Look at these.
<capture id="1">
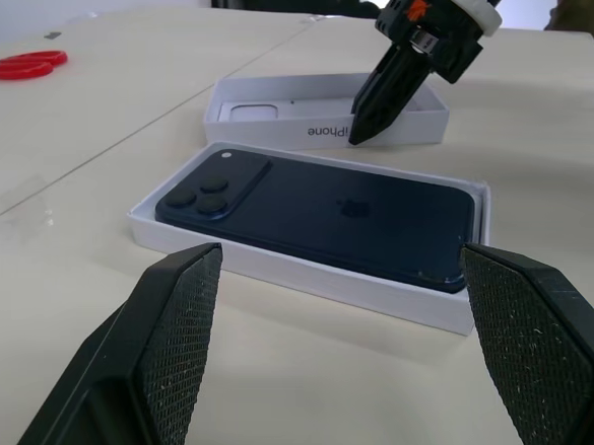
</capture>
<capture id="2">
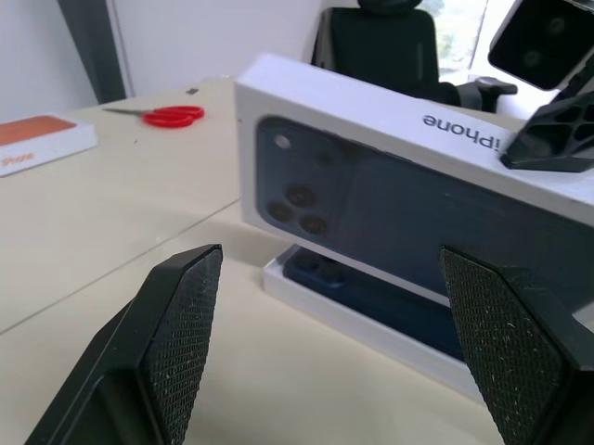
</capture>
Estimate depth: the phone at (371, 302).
The depth is 8.3 inches.
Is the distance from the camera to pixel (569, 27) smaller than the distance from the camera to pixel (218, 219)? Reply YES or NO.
YES
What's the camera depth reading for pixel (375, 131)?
Estimated at 5.4 inches.
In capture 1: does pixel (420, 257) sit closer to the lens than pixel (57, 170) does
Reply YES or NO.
YES
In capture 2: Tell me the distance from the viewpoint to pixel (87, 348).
Looks like 2.4 inches.
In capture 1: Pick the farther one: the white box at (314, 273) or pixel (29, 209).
Probably pixel (29, 209).
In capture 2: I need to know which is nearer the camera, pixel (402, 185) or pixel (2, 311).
I'd say pixel (402, 185).
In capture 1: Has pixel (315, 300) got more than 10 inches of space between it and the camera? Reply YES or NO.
NO
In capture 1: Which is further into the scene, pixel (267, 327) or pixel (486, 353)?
Pixel (267, 327) is further.
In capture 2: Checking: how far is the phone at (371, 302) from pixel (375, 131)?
Best guess: 4.4 inches.
